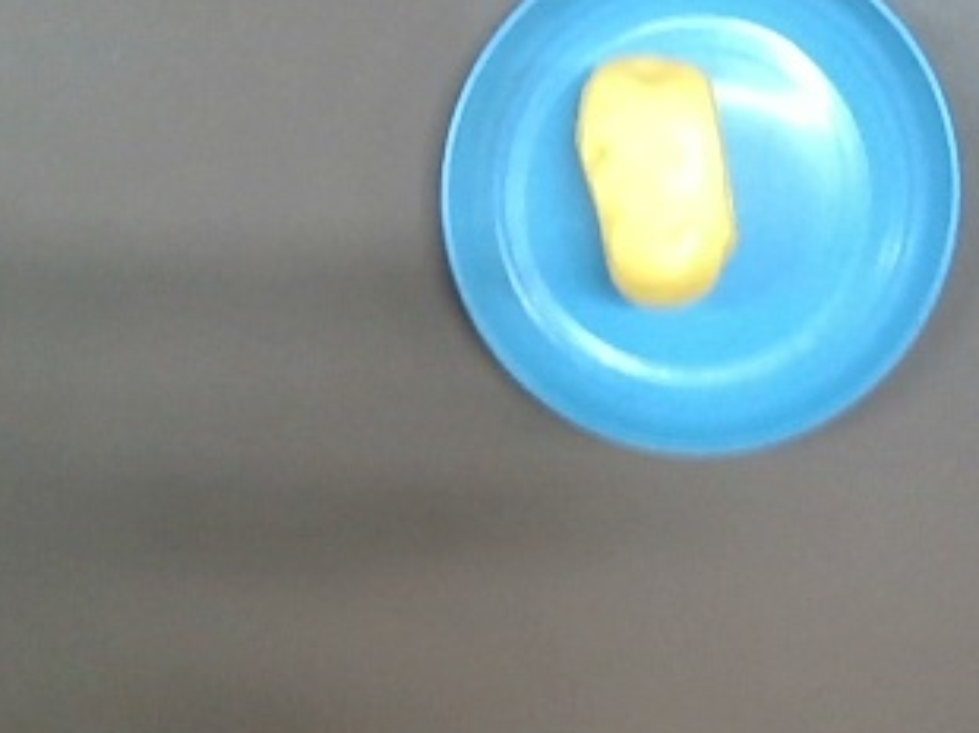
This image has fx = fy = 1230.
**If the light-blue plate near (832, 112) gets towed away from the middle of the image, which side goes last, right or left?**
Left

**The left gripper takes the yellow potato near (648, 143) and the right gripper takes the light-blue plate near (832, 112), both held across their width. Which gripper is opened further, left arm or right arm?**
Right arm

